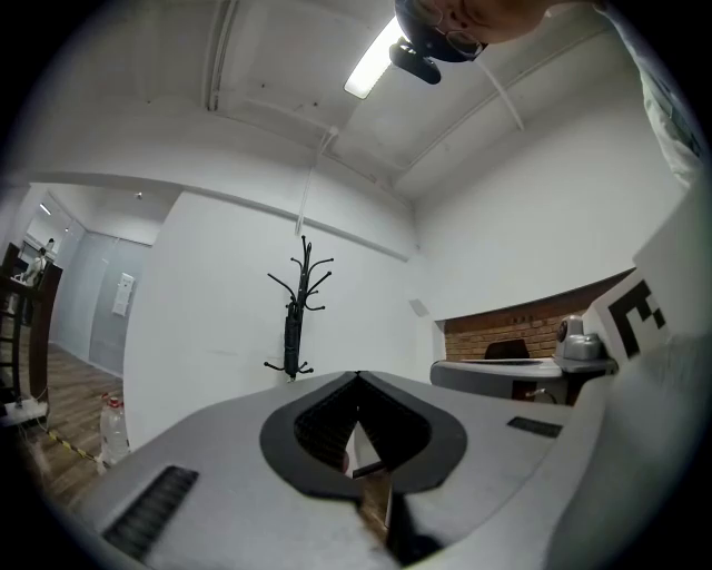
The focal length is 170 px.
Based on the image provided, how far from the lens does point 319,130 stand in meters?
1.681

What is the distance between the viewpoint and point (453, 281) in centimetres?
166.5

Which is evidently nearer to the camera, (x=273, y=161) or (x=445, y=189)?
(x=273, y=161)

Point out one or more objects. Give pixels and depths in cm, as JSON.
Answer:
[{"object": "dark folded umbrella", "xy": [290, 335], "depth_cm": 77.7}]

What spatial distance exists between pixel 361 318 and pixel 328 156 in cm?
202.8

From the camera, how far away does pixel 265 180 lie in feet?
4.298

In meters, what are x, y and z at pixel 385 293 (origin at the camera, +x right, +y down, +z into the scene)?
(0.301, 0.089, 1.733)

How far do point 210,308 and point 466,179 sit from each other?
2.875m

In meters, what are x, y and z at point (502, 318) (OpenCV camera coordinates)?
(1.363, 0.320, 1.267)

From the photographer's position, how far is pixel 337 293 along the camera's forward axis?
143.9 centimetres

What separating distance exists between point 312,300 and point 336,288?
24.6cm

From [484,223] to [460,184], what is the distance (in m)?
0.729

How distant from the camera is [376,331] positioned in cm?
153.1

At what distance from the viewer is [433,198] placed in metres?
2.146

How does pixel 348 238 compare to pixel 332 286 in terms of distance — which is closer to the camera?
pixel 332 286

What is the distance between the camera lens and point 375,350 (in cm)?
146.0

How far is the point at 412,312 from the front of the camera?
1.873 m

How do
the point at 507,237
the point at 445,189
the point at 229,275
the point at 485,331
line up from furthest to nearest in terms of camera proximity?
the point at 445,189 → the point at 485,331 → the point at 507,237 → the point at 229,275
